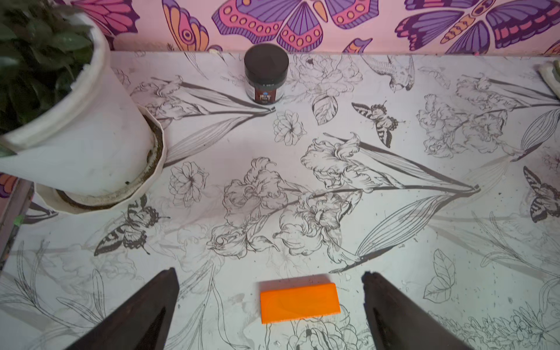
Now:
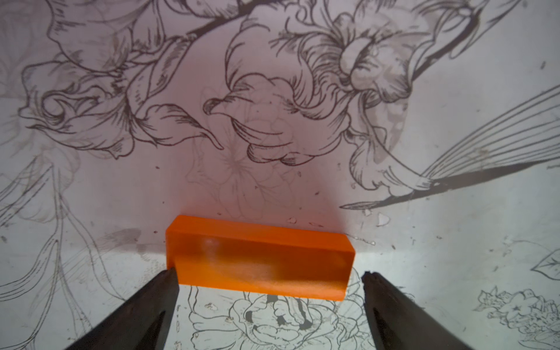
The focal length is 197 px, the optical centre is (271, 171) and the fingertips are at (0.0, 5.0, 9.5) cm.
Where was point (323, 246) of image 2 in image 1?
[325, 288]
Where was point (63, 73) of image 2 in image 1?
[226, 228]
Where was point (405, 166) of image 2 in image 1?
[348, 252]
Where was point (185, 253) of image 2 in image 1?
[267, 301]
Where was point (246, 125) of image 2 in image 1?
[287, 241]
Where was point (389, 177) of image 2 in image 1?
[343, 257]
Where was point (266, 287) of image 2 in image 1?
[305, 313]
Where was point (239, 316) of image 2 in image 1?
[292, 349]
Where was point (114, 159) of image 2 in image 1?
[238, 259]
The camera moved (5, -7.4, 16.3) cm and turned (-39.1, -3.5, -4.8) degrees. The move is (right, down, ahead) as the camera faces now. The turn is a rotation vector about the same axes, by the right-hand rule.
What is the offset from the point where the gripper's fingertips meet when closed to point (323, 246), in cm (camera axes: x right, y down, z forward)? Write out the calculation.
Same point in image 1: (325, 288)
Lens distortion: small, but non-square pixels can throw off triangulation
Depth ≈ 9.6 cm
Right of the camera ≈ 2.5 cm
Down from the camera ≈ 3.4 cm
From the fingertips = (right, down, depth) − fingertips = (2.5, 3.4, 9.6) − (0.0, 5.0, 9.5) = (2.5, -1.6, 0.1) cm
Between the fingers? maybe
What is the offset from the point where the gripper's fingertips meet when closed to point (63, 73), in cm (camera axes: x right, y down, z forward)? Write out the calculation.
Same point in image 1: (226, 228)
Lens distortion: small
Without the rotation = (226, 228) rotated by (39.1, 3.5, 4.8) degrees = (238, 84)
Shift in x = 238 − 63 = 175 px
Pixels from centre = 238 − 271 = -33 px
Depth = (focal length × move right − pixels from centre × move ahead) ÷ shift = (197 × 5 − (-33) × 16.3) ÷ 175 = (985 − (-537.9)) ÷ 175 = 1522.9 ÷ 175 = 8.7 cm
Right of the camera ≈ -9.3 cm
Down from the camera ≈ -4.1 cm
From the fingertips = (right, down, depth) − fingertips = (-9.3, -4.1, 8.7) − (0.0, 5.0, 9.5) = (-9.3, -9.1, -0.8) cm
Between the fingers? no
